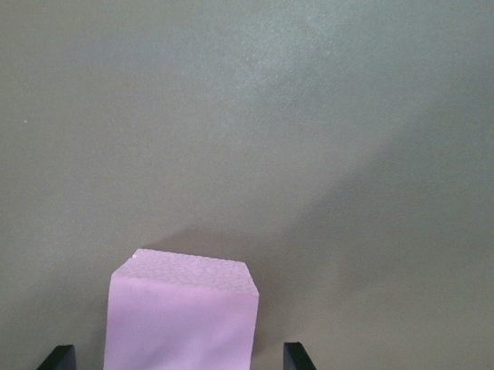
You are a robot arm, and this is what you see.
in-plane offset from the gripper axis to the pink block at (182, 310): Right 0 centimeters; up 3 centimeters
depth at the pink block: 14 centimeters
